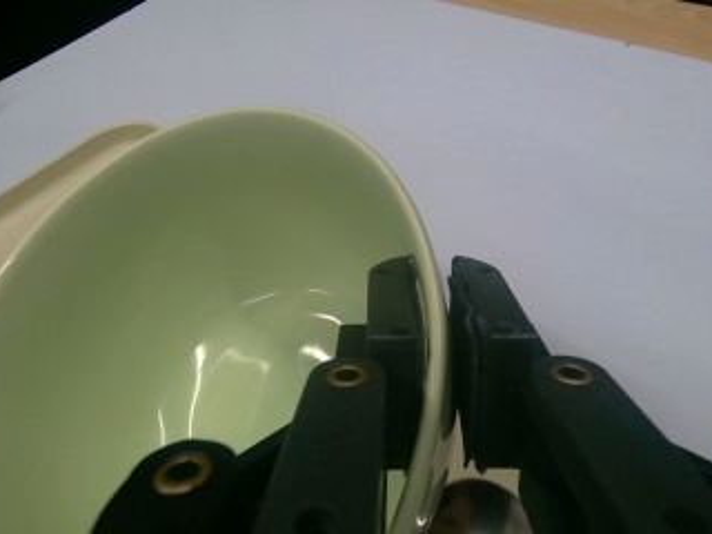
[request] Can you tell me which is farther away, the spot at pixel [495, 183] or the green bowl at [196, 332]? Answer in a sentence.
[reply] Depth comparison of the spot at pixel [495, 183] and the green bowl at [196, 332]: the farther is the spot at pixel [495, 183].
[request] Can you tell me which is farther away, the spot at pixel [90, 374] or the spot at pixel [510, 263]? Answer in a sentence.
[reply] Depth comparison of the spot at pixel [90, 374] and the spot at pixel [510, 263]: the farther is the spot at pixel [510, 263].
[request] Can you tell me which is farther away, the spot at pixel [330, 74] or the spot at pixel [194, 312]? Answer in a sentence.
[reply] Depth comparison of the spot at pixel [330, 74] and the spot at pixel [194, 312]: the farther is the spot at pixel [330, 74].
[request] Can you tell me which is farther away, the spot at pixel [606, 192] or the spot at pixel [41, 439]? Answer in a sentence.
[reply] Depth comparison of the spot at pixel [606, 192] and the spot at pixel [41, 439]: the farther is the spot at pixel [606, 192].
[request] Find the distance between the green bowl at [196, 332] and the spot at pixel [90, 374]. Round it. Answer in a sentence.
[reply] The distance from the green bowl at [196, 332] to the spot at pixel [90, 374] is 4cm.
